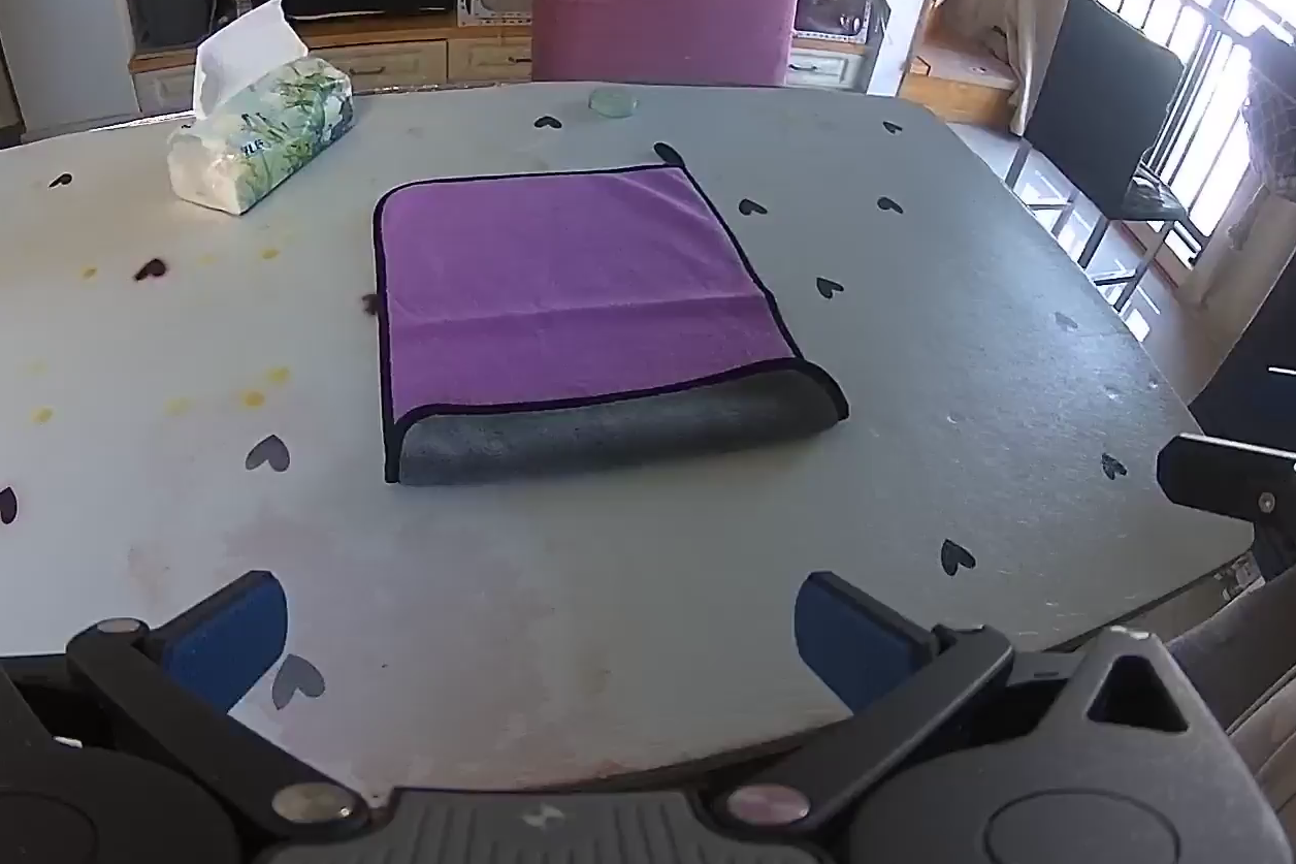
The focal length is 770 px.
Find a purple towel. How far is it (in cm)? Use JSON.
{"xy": [540, 295], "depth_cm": 56.0}
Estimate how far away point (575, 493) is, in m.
0.452
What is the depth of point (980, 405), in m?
0.520
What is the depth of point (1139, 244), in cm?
204.8
